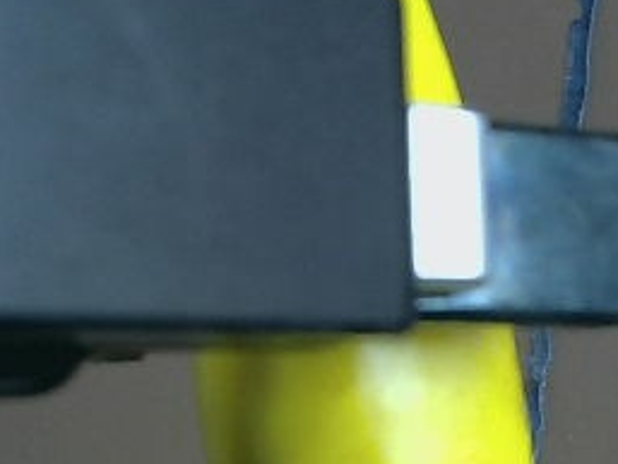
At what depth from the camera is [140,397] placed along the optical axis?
0.442 metres

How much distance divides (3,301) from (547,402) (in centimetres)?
32.1

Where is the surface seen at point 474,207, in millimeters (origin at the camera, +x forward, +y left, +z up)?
(108, -16, 2)

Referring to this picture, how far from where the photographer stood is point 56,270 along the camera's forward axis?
0.241 ft

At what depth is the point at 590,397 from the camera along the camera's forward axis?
1.199 ft

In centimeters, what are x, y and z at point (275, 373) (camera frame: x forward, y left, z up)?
(11.3, 0.3, -1.4)

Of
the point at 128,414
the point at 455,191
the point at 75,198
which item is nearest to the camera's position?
the point at 75,198

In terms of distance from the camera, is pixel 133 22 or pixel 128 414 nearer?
pixel 133 22

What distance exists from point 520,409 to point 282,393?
0.028 m

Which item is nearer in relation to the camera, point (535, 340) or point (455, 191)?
point (455, 191)

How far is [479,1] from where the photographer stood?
1.305ft

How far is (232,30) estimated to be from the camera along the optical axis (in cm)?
8.6

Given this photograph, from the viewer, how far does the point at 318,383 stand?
112mm

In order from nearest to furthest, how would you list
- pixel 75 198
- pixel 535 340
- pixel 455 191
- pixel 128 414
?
pixel 75 198 → pixel 455 191 → pixel 535 340 → pixel 128 414

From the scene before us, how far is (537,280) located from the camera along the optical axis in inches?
4.41

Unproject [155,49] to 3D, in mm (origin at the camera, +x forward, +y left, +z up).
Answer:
(81, 11, 13)

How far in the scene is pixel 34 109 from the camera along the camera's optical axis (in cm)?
7.4

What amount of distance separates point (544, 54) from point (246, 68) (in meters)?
0.314

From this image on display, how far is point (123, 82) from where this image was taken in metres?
0.079

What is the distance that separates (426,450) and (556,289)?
21 mm

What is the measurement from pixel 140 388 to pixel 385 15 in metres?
0.362
